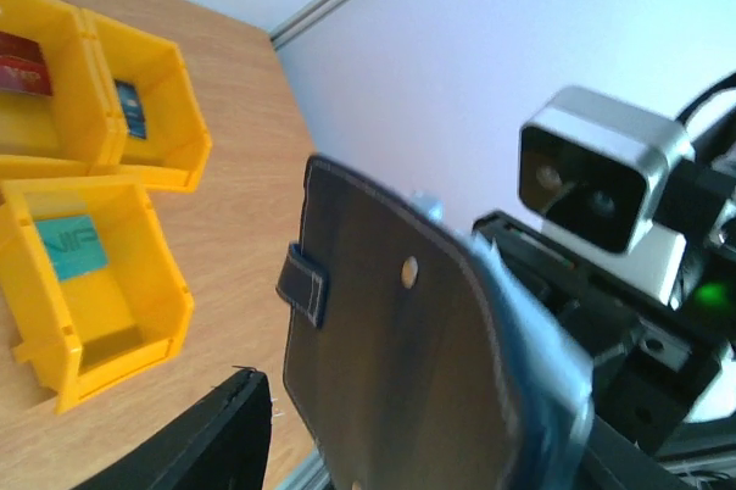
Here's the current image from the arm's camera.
How far is the yellow bin seen at [95, 326] from where the fingertips are? Roughly is fine. Reply in plain English.
Straight-line range from the fingertips to the yellow bin seen at [95, 326]: 45 cm.
